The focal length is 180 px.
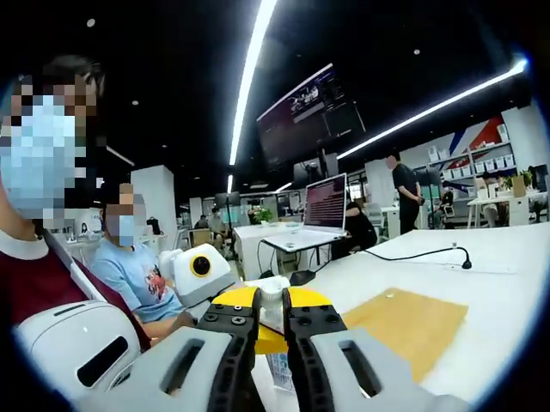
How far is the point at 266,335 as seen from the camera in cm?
11.2

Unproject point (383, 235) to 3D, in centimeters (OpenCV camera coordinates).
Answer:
(228.3, 61.6, 319.1)

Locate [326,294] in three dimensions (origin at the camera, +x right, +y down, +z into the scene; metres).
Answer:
(0.146, 0.239, 0.429)

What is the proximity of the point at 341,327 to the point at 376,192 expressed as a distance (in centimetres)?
592.9

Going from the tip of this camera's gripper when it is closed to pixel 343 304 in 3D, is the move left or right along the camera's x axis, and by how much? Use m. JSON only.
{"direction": "right", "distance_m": 0.156}

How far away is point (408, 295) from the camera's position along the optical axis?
26.0 cm

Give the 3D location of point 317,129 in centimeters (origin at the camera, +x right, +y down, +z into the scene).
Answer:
(19.7, -33.6, 72.9)

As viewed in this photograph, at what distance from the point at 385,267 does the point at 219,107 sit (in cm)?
298.9

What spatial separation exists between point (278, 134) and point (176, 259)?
2.880ft

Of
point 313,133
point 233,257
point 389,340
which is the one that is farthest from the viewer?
point 233,257

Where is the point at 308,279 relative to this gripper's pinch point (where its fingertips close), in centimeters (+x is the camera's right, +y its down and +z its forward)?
(10.3, 18.3, 41.6)

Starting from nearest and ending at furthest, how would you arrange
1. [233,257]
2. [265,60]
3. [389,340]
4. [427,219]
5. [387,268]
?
[389,340] < [387,268] < [265,60] < [427,219] < [233,257]

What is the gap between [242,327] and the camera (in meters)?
0.06

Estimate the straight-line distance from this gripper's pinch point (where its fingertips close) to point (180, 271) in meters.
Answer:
0.12

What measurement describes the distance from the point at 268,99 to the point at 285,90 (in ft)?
1.09

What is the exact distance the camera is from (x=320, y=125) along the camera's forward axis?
715 mm

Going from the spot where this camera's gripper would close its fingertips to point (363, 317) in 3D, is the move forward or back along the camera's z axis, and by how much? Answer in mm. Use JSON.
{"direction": "forward", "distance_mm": 121}

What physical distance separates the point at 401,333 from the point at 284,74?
109.89 inches

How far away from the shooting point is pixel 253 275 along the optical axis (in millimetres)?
2082

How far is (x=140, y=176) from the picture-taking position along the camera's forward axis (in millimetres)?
3778

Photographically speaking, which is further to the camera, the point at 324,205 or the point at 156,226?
the point at 156,226

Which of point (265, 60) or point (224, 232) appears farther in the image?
point (224, 232)

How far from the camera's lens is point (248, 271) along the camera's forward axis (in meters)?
2.10

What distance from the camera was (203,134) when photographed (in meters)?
3.23

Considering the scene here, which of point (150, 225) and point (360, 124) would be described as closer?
point (360, 124)

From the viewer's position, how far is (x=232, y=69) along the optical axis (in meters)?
1.80

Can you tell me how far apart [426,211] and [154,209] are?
20.759ft
